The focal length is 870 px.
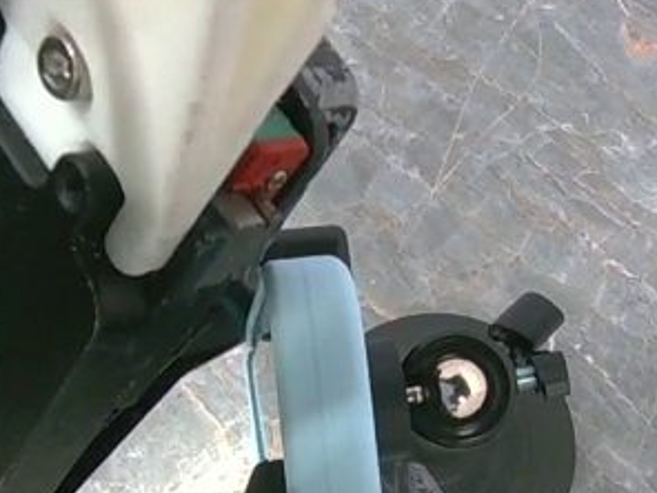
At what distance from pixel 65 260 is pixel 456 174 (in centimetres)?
33.3

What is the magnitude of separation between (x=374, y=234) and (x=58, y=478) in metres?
0.291

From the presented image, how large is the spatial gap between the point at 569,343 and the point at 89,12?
0.324 meters

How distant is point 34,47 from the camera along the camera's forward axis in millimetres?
78

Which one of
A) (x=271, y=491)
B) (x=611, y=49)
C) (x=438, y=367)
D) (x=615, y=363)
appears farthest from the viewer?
(x=611, y=49)

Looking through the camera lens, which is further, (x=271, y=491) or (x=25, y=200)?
(x=271, y=491)

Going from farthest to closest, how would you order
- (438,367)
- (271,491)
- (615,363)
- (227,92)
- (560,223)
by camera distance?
(560,223) > (615,363) > (438,367) > (271,491) > (227,92)

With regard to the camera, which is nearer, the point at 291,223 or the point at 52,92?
the point at 52,92

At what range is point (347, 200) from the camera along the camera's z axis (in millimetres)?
400

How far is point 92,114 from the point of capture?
75 mm

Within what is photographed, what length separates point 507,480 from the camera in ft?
1.093

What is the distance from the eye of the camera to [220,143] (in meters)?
0.072

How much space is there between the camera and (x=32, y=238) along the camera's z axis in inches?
3.17

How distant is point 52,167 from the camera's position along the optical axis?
0.080m

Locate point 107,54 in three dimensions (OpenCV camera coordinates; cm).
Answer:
(-1.7, -1.5, 7.2)

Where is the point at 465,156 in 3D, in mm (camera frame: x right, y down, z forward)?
(63, -40, 402)

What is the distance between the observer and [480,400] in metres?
0.185

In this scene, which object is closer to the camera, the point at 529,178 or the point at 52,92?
the point at 52,92

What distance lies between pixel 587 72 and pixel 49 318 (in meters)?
0.371

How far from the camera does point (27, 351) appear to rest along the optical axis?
8.5 cm

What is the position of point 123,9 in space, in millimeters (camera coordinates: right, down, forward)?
(-15, -18, 69)

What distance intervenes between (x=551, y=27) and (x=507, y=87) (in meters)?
0.038

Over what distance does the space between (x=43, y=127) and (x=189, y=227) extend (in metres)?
0.016
